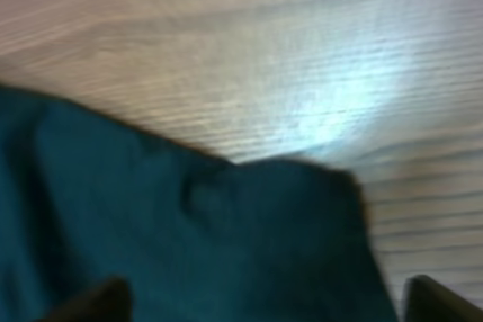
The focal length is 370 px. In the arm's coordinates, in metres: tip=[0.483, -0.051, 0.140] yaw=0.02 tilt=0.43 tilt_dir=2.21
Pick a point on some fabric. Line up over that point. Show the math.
Fabric: pixel (63, 200)
Going straight down, the gripper lands at: (322, 203)
Gap right in the image: about -0.177 m
Gap up in the image: about -0.006 m
Image right, in the arm's axes = (cos(yaw), sin(yaw)) = (cos(0.02), sin(0.02)) = (1.000, 0.020)
Image up, in the arm's axes = (-sin(yaw), cos(yaw)) = (-0.020, 1.000)
Move = gap right * image right + gap up * image up = -0.177 * (1.000, 0.020) + (-0.006) * (-0.020, 1.000) = (-0.177, -0.010) m
Goal = tip + move = (0.483, -0.051) + (-0.177, -0.010) = (0.306, -0.061) m
Distance to move = sqrt((-0.177)^2 + (-0.010)^2) = 0.177 m
Lined up already (within 0.02 m)? 0.177 >= 0.02, so no
